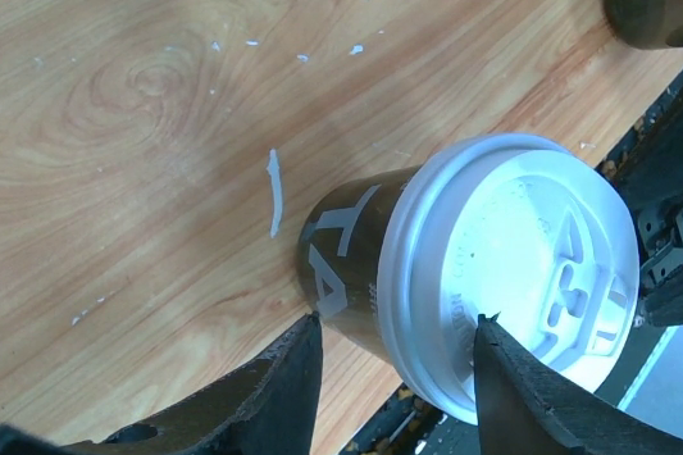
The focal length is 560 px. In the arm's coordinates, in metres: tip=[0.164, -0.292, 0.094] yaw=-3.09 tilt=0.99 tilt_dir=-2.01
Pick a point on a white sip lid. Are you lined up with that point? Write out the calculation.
White sip lid: pixel (510, 239)
Spot straight below the gripper: (396, 328)
Offset right in the image ≈ 0.028 m
Offset up in the image ≈ 0.025 m
Image right, in the arm's axes = (cos(yaw), sin(yaw)) = (cos(-3.09), sin(-3.09)) = (-0.999, -0.052)
Image up, in the arm's axes = (-sin(yaw), cos(yaw)) = (0.052, -0.999)
Move = offset right * image right + offset up * image up = 0.028 * (-0.999, -0.052) + 0.025 * (0.052, -0.999) = (-0.027, -0.026) m
Target = tip + move = (0.164, -0.292) + (-0.027, -0.026) = (0.137, -0.318) m
Distance to move = sqrt((-0.027)^2 + (-0.026)^2) = 0.037 m
Lined up (within 0.02 m)? 0.037 >= 0.02, so no
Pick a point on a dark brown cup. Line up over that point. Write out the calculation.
Dark brown cup: pixel (341, 240)
Spot straight below the gripper: (396, 328)
Offset right in the image ≈ 0.007 m, after correcting for the viewing angle (in raw pixels, the point is left of the landing spot)
Offset up in the image ≈ 0.023 m
Image right, in the arm's axes = (cos(yaw), sin(yaw)) = (cos(-3.09), sin(-3.09)) = (-0.999, -0.052)
Image up, in the arm's axes = (-sin(yaw), cos(yaw)) = (0.052, -0.999)
Move = offset right * image right + offset up * image up = 0.007 * (-0.999, -0.052) + 0.023 * (0.052, -0.999) = (-0.006, -0.023) m
Target = tip + move = (0.164, -0.292) + (-0.006, -0.023) = (0.158, -0.315) m
Distance to move = sqrt((-0.006)^2 + (-0.023)^2) = 0.024 m
Lined up to begin with (within 0.02 m)? 0.024 >= 0.02, so no
